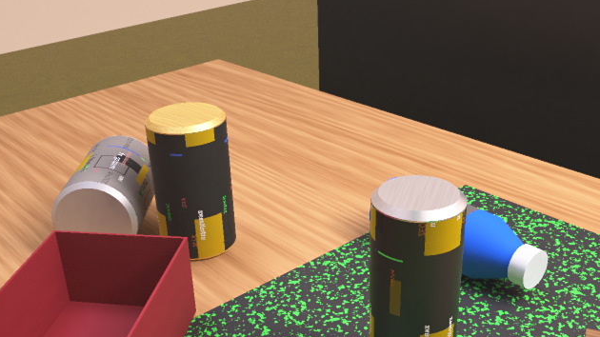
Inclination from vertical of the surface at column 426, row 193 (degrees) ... 90°
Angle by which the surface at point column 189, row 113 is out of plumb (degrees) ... 90°
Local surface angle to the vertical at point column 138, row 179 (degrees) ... 31°
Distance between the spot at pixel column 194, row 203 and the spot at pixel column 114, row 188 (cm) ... 7 cm
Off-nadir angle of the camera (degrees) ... 65°
